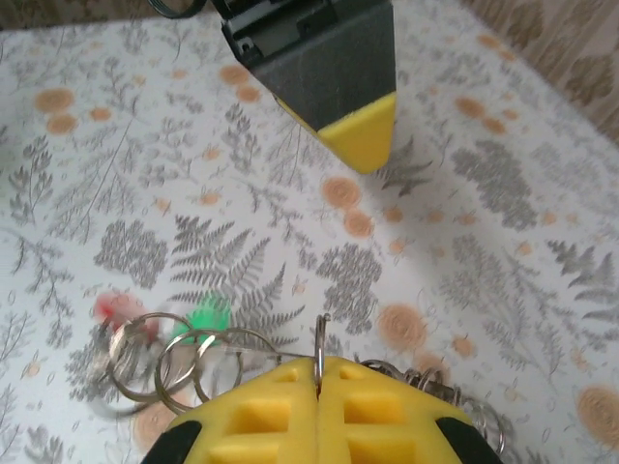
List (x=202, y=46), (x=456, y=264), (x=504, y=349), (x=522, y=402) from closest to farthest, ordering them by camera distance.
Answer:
(x=522, y=402), (x=504, y=349), (x=456, y=264), (x=202, y=46)

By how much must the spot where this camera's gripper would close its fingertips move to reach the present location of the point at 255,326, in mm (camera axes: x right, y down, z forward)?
(-47, 40, 211)

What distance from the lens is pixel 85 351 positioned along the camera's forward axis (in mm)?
278

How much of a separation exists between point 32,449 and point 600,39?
0.743 metres

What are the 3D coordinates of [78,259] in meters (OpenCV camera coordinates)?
(-0.197, 0.023, 0.316)

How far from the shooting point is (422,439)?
5.8 cm

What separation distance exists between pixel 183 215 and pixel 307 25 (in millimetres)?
245

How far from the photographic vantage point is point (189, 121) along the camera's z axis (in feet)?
1.372

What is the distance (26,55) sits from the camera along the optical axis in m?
0.444

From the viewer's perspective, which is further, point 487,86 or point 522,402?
point 487,86

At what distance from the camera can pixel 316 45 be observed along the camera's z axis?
0.143m

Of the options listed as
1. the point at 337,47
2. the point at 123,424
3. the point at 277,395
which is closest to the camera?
the point at 277,395

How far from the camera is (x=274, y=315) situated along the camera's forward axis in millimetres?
310

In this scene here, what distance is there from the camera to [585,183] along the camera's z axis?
0.442 m

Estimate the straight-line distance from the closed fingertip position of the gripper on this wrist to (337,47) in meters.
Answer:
0.118

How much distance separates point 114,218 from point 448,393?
319mm

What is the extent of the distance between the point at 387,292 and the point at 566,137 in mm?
350

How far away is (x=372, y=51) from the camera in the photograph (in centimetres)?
14.5

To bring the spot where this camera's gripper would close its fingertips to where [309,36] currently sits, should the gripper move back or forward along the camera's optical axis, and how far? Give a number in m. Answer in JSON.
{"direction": "forward", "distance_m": 0.054}

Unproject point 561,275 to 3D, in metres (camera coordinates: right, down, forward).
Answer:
(0.244, 0.043, 0.366)

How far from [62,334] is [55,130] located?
8.93 inches

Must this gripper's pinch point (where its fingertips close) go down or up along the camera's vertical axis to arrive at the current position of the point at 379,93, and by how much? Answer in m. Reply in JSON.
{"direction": "up", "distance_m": 0.091}

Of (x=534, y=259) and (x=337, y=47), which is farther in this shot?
(x=534, y=259)

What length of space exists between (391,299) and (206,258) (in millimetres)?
166

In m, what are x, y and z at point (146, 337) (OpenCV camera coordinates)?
(-0.127, 0.082, 0.289)

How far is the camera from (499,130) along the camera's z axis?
1.556 feet
